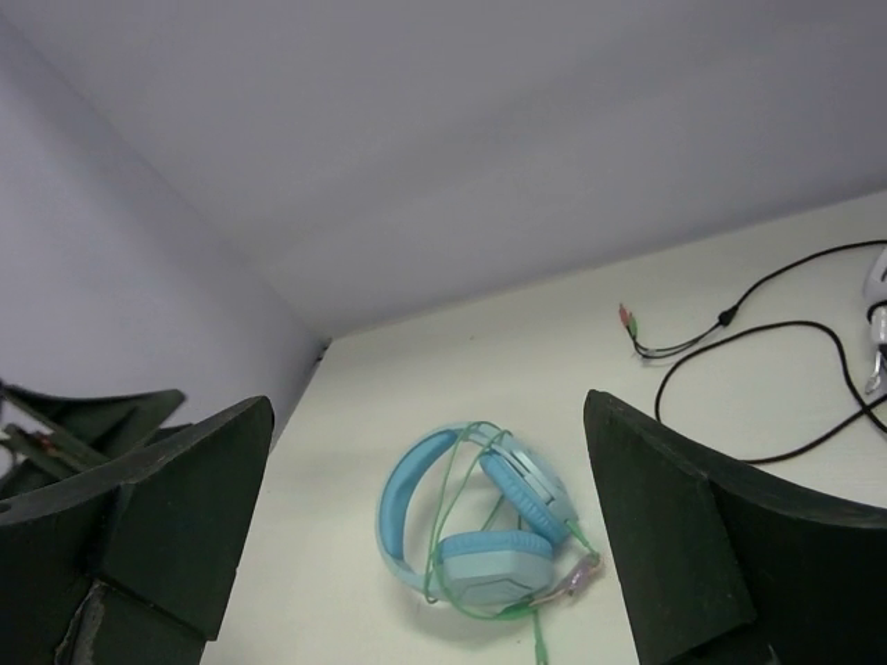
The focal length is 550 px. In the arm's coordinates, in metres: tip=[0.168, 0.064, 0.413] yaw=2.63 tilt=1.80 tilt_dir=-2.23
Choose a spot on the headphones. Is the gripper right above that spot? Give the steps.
Headphones: pixel (488, 567)
Going straight down, the gripper lands: below the picture
Error right in the picture ~ -0.143 m
Error up in the picture ~ 0.163 m
Picture right, in the arm's axes = (cos(yaw), sin(yaw)) = (cos(2.63), sin(2.63)) = (-0.872, 0.490)
Picture up, in the arm's axes = (-sin(yaw), cos(yaw)) = (-0.490, -0.872)
Move = error right * picture right + error up * picture up = -0.143 * (-0.872, 0.490) + 0.163 * (-0.490, -0.872) = (0.045, -0.212) m
Goal = tip + move = (0.168, 0.064) + (0.045, -0.212) = (0.213, -0.148) m
Length of the move = sqrt(0.045**2 + (-0.212)**2) = 0.217 m
Lined up (within 0.02 m)? 0.217 >= 0.02, so no
